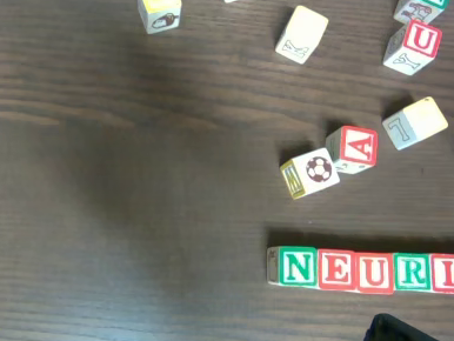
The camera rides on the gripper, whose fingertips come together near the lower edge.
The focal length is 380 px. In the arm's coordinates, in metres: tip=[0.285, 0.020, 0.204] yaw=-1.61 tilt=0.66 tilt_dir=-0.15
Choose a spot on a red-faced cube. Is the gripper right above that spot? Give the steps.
Red-faced cube: at (353, 141)
Going straight down, the gripper lands at: (150, 296)
Offset right in the picture ≈ 0.158 m
Offset up in the picture ≈ 0.122 m
Picture right, in the arm's axes = (cos(yaw), sin(yaw)) = (cos(-1.61), sin(-1.61)) = (-0.039, -0.999)
Picture up, in the arm's axes = (-sin(yaw), cos(yaw)) = (0.999, -0.039)
Move = offset right * picture right + offset up * picture up = 0.158 * (-0.039, -0.999) + 0.122 * (0.999, -0.039) = (0.116, -0.163) m
Target = tip + move = (0.285, 0.020) + (0.116, -0.163) = (0.401, -0.143) m
Length of the move = sqrt(0.116^2 + (-0.163)^2) = 0.200 m
Lined up (within 0.02 m)? 0.200 >= 0.02, so no
